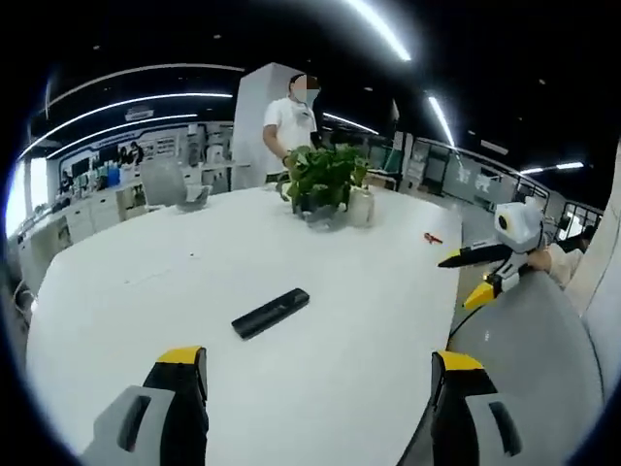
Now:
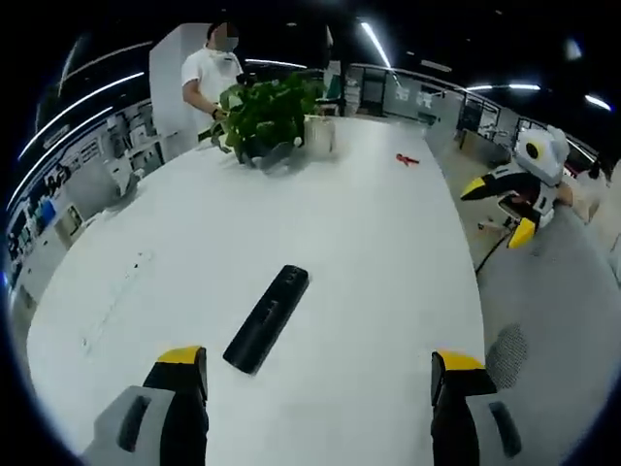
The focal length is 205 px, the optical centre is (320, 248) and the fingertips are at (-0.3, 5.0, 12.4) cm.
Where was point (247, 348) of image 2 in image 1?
[250, 324]
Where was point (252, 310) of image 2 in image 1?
[263, 305]
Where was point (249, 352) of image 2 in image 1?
[251, 327]
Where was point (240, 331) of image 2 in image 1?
[249, 314]
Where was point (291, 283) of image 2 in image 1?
[296, 299]
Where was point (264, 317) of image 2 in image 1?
[269, 311]
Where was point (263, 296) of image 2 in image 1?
[274, 300]
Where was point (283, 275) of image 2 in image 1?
[293, 293]
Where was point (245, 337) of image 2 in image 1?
[250, 317]
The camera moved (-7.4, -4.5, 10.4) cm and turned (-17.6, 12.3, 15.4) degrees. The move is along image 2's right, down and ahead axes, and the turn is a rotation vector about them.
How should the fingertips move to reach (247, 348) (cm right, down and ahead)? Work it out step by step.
Match in image 1: (250, 324)
Lens distortion: large, but it mostly cancels out here
With the camera's turn undone = (250, 324) rotated by (17.6, -12.3, -15.4) degrees = (220, 283)
Shift in y = 283 − 348 = -65 px
Pixels from centre = 283 − 248 = 35 px
Depth = (focal length × move down − pixels from centre × move ahead) ÷ shift = (205 × (-4.5) − 35 × 10.4) ÷ (-65) = (-922.5 − 364) ÷ (-65) = -1286.5 ÷ (-65) = 19.8 cm
Right of the camera ≈ -8.1 cm
Down from the camera ≈ 11.0 cm
From the fingertips = (right, down, depth) − fingertips = (-8.1, 11.0, 19.8) − (-0.3, 5.0, 12.4) = (-7.8, 6.0, 7.4) cm
Between the fingers? no
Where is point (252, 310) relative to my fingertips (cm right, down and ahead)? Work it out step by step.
Match in image 1: (263, 305)
Lens distortion: small
With the camera's turn undone = (263, 305) rotated by (17.6, -12.3, -15.4) degrees = (226, 262)
Shift in y = 262 − 310 = -48 px
Pixels from centre = 262 − 248 = 14 px
Depth = (focal length × move down − pixels from centre × move ahead) ÷ shift = (205 × (-4.5) − 14 × 10.4) ÷ (-48) = (-922.5 − 145.6) ÷ (-48) = -1068.1 ÷ (-48) = 22.3 cm
Right of the camera ≈ -8.0 cm
Down from the camera ≈ 7.2 cm
From the fingertips = (right, down, depth) − fingertips = (-8.0, 7.2, 22.3) − (-0.3, 5.0, 12.4) = (-7.7, 2.2, 9.9) cm
Between the fingers? no
